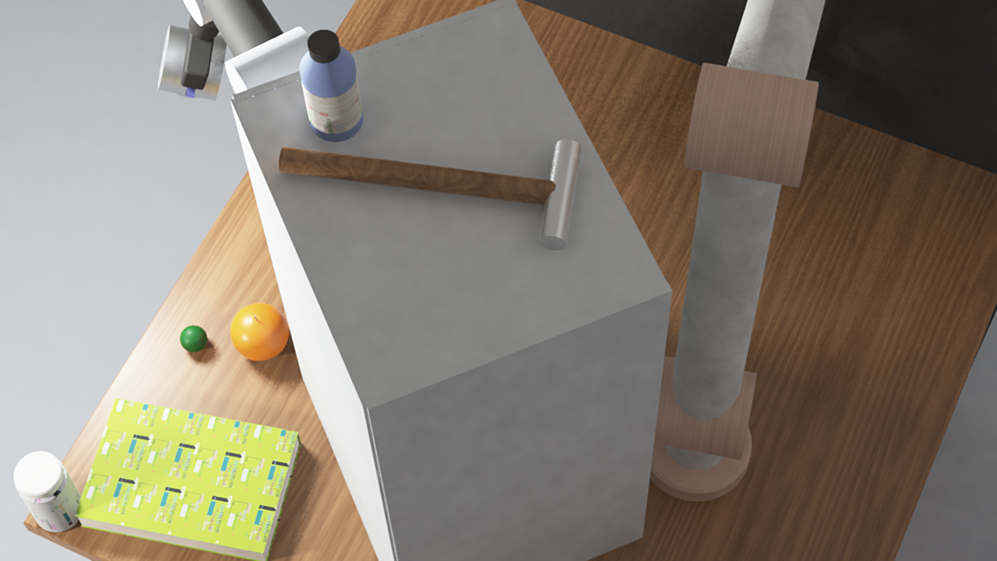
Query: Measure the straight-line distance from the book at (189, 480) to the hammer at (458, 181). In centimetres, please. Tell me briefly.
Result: About 72 cm, straight-line.
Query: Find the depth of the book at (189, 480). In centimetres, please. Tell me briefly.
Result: 234 cm from the camera.
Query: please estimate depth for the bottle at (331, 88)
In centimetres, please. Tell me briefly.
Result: Depth: 178 cm.
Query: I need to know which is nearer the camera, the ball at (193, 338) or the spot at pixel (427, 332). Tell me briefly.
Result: The spot at pixel (427, 332) is nearer the lens.
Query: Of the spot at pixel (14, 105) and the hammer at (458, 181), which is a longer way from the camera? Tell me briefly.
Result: The spot at pixel (14, 105), I'd say.
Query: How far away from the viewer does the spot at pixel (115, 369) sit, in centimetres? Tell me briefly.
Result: I'd say 324 cm.
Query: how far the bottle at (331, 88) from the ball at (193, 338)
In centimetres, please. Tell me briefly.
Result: That's roughly 75 cm.
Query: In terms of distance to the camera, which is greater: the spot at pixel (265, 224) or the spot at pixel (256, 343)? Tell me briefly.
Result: The more distant is the spot at pixel (256, 343).
